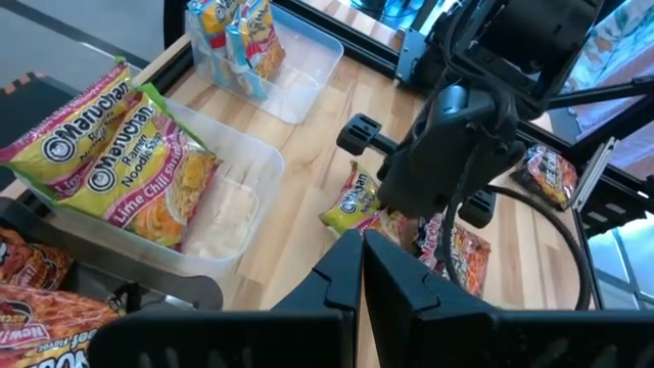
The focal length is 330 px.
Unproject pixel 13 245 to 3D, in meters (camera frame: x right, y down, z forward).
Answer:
(-0.230, 0.043, 0.239)

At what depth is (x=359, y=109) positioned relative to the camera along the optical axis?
592 mm

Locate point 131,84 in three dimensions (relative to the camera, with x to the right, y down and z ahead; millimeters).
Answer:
(-187, -97, 309)

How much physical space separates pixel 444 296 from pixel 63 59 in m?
1.727

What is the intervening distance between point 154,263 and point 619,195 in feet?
3.527

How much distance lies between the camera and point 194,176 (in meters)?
0.347

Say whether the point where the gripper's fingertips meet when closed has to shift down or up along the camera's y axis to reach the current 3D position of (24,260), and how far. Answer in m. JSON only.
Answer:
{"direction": "down", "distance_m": 0.036}

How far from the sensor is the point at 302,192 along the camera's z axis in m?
0.448

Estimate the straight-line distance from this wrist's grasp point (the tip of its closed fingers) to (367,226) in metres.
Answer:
0.290

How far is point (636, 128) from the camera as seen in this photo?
2.243 feet

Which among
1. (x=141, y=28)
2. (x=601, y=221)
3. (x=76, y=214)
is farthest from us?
(x=141, y=28)

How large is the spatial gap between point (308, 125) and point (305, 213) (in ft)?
0.519

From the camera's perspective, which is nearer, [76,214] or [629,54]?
[76,214]

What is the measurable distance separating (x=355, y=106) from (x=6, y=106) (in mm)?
1274

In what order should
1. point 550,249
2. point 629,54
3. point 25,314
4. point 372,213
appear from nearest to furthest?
point 25,314 → point 372,213 → point 550,249 → point 629,54

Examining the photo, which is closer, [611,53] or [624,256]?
[624,256]

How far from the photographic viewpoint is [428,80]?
25.99 inches

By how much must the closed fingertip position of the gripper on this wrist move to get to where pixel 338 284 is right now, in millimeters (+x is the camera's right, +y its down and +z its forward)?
(-8, 1, -42)

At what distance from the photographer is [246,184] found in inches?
16.57

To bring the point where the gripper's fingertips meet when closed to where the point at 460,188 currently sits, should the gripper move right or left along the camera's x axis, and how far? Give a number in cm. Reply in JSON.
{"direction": "right", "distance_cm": 8.7}

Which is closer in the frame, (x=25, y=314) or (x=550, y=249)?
(x=25, y=314)

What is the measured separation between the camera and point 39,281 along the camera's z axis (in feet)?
0.844

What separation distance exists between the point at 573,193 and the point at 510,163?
61.2 centimetres

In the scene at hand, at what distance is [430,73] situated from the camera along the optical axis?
646mm

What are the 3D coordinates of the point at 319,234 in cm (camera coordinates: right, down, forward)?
(-1.3, 6.0, 42.3)

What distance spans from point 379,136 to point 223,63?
9.66 inches

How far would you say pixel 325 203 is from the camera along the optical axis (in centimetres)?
45.1
